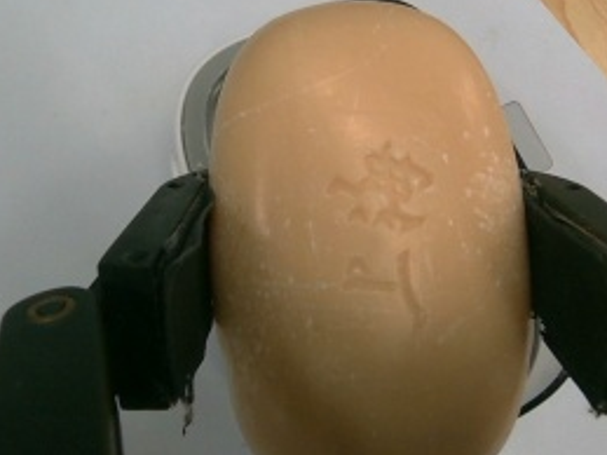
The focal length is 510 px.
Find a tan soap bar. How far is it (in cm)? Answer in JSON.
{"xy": [371, 273], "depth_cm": 7.5}
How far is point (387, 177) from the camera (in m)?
0.079
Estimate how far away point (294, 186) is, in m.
0.080
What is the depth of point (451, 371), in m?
0.076
